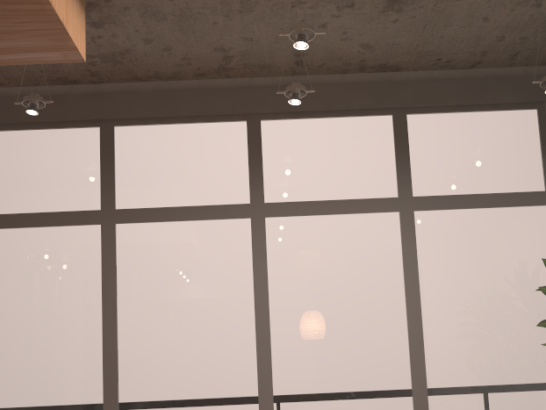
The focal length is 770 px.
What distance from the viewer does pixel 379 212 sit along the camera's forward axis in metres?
5.31

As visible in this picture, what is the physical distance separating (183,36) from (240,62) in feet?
1.84

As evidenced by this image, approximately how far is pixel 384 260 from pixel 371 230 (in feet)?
0.73

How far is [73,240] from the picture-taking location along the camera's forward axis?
525 cm

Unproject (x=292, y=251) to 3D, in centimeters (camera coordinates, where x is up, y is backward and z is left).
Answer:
(-32, -525, -13)

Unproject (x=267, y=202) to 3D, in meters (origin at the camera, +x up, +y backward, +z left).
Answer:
(0.02, -5.32, 0.04)

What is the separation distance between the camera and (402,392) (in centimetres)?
507

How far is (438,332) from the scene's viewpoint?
5.15 metres

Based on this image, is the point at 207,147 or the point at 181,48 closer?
the point at 181,48

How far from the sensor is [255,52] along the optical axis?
5.07 meters

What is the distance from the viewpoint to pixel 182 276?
5.21m

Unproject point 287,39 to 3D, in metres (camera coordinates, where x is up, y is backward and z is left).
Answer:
(1.03, -4.90, -0.09)

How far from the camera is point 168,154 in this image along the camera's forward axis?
5.38 meters

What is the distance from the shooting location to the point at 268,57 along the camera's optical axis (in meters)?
5.17

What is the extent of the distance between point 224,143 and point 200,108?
11.5 inches

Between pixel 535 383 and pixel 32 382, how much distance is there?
334 cm

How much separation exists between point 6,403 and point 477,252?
330 cm

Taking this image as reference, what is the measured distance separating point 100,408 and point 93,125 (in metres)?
1.93

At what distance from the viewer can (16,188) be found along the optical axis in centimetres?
532

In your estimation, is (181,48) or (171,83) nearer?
(181,48)
